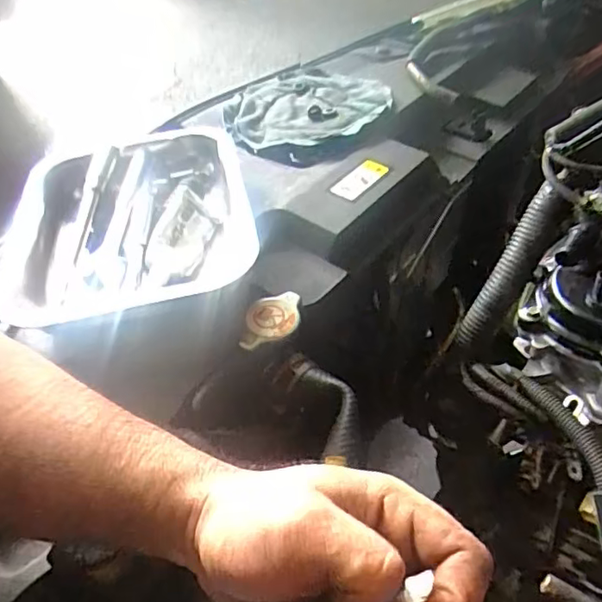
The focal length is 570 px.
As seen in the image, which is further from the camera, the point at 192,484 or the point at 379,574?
the point at 192,484

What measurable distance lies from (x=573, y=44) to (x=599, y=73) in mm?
69

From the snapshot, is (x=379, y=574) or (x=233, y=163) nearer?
(x=379, y=574)

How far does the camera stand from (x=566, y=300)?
1.360ft

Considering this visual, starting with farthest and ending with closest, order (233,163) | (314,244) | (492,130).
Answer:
(492,130) → (233,163) → (314,244)

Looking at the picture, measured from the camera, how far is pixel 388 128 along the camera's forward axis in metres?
0.606

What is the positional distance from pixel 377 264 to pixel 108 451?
1.123 feet

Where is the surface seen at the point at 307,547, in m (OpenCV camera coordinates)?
(0.002, 0.086, 0.199)

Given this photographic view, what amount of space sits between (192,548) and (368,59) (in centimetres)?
63.1

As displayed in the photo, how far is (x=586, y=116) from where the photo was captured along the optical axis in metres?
0.451

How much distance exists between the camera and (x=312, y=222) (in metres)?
0.509

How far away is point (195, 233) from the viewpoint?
48.7 cm

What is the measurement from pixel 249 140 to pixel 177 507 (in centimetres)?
45.3

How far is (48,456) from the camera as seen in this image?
25.4 cm

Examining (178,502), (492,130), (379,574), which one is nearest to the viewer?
(379,574)

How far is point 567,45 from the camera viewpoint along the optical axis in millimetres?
749

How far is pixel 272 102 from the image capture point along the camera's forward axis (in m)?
0.642

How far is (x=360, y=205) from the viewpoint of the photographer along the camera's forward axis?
0.511 meters

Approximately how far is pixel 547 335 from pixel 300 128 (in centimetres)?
32.7

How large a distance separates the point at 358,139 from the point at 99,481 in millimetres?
435

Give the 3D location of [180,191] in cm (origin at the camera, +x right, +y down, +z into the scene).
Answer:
(-10.4, -9.4, 49.3)

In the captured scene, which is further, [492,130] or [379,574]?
[492,130]

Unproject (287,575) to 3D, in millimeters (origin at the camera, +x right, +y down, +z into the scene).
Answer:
(-5, 99, 205)
